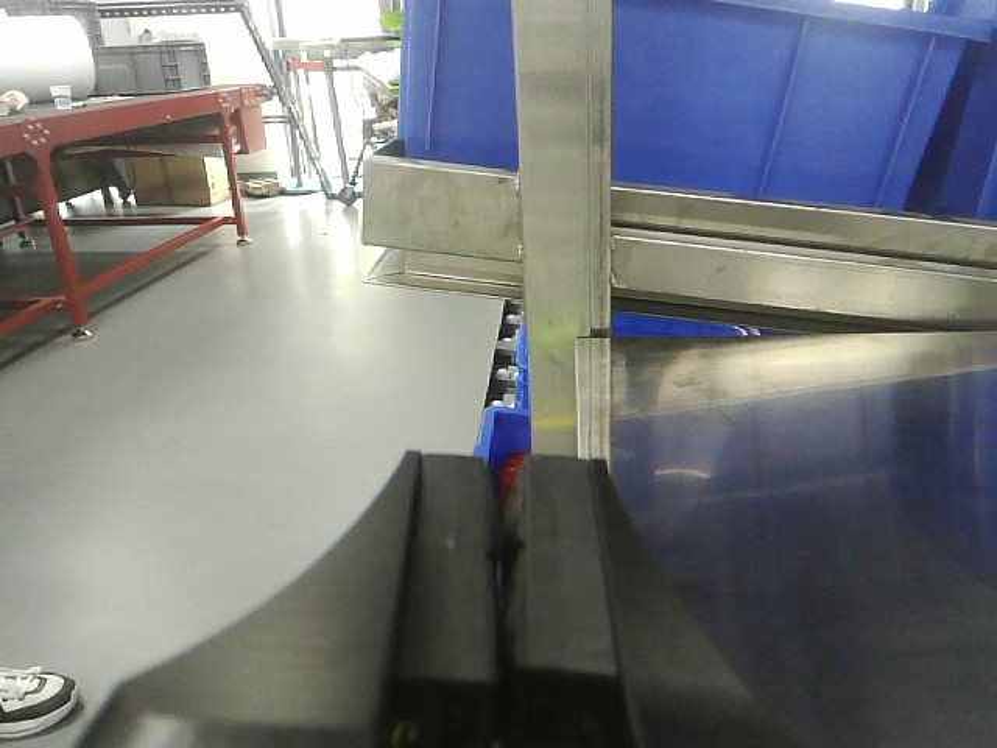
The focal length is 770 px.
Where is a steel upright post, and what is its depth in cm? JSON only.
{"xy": [561, 204], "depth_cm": 52.5}
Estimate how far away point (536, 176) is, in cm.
51.9
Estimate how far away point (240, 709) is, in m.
0.060
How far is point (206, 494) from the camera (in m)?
1.978
